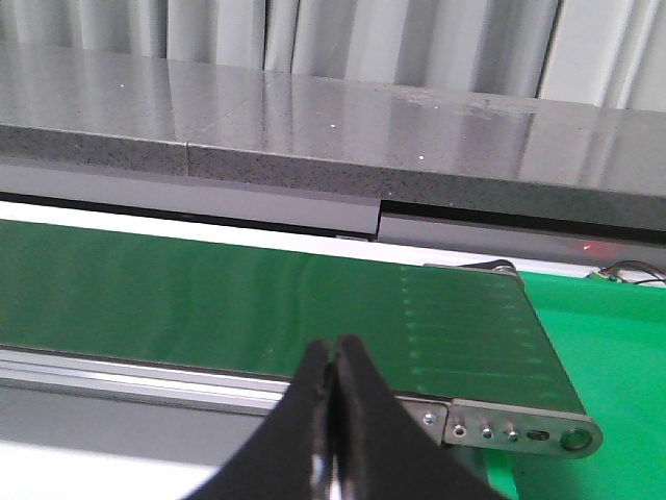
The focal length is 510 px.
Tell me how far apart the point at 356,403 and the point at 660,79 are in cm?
123.7

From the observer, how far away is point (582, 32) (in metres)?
1.031

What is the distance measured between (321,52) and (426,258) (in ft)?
2.202

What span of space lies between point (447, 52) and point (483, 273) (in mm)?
795

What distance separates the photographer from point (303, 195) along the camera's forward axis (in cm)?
58.6

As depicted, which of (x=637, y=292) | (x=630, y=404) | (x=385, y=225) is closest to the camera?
(x=630, y=404)

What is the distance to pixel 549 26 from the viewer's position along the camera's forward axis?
3.426ft

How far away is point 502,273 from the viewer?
413 millimetres

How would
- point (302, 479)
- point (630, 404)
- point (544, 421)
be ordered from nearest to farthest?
point (302, 479) < point (544, 421) < point (630, 404)

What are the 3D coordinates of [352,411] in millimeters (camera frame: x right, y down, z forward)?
(4, 28, 83)

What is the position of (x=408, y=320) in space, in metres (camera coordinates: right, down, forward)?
(0.053, 0.055, 0.343)

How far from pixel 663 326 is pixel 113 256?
0.492m

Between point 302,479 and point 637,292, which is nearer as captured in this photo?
point 302,479

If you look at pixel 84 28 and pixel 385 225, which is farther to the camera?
pixel 84 28

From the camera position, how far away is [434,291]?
37.9 centimetres

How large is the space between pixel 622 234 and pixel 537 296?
174 millimetres

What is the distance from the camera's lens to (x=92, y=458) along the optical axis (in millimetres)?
309

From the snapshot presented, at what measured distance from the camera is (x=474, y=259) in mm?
586

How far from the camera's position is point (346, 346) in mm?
107

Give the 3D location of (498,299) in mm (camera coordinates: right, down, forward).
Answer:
(124, 45, 377)

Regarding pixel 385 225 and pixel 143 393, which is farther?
pixel 385 225

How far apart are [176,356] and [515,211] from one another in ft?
1.349

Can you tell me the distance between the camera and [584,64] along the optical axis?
105.4cm
